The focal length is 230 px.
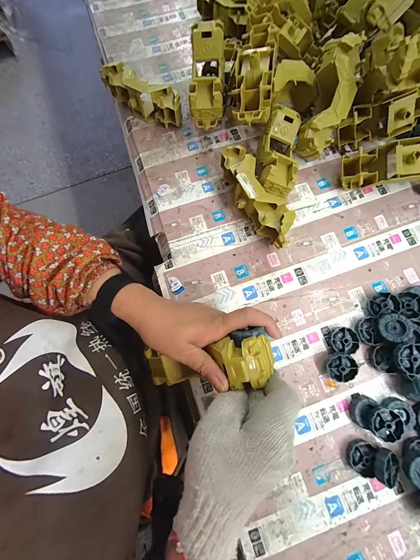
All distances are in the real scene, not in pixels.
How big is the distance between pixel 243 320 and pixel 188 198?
0.810 ft

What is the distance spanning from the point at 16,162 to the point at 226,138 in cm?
152.6

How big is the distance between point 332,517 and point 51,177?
1.72m

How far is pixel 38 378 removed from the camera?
208 millimetres

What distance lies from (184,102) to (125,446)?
57.9 cm

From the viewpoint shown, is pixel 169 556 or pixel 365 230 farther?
pixel 365 230

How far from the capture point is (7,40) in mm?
1621

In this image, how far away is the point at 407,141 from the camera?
1.061ft

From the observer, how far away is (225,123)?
1.441 ft

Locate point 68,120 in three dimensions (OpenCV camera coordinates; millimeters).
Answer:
(-901, -1023, 1445)

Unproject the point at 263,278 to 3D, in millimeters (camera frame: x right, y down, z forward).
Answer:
(84, -3, 359)

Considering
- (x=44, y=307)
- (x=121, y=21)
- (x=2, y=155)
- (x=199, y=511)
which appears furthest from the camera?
(x=2, y=155)

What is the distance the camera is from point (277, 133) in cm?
37.1

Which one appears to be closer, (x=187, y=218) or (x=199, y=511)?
(x=199, y=511)

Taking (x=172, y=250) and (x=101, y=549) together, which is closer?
(x=101, y=549)

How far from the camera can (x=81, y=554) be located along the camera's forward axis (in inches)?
6.79

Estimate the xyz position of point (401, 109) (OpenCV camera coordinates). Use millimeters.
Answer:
(293, -261, 339)

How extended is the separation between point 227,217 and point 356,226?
211 mm

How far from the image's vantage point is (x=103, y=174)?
1.30 metres

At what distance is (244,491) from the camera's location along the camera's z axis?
18.2cm

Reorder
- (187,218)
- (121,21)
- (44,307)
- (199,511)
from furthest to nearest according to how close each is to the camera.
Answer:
1. (121,21)
2. (187,218)
3. (44,307)
4. (199,511)

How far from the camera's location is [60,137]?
1399 mm

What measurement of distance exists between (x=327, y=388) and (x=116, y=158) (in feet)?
4.91
